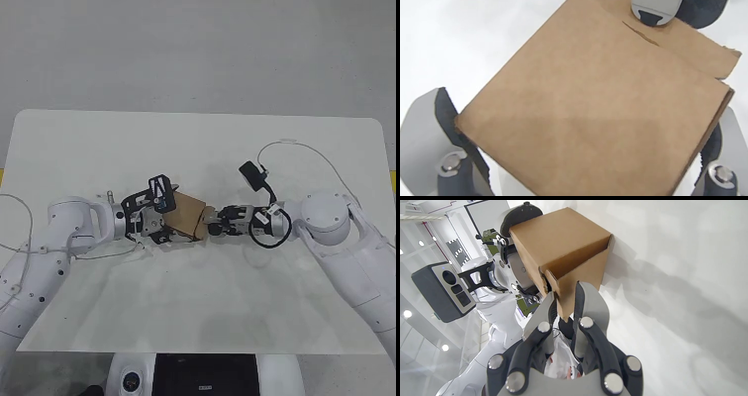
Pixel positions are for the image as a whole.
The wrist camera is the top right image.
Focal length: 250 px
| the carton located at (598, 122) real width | 8.5 cm |
